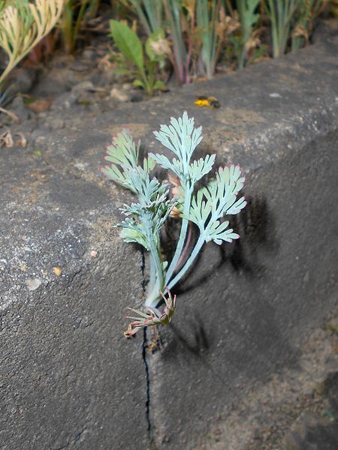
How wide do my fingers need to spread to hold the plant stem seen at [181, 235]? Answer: 3 millimetres
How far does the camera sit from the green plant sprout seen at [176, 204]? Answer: 426 millimetres
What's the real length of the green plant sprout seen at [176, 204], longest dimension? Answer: 98 millimetres
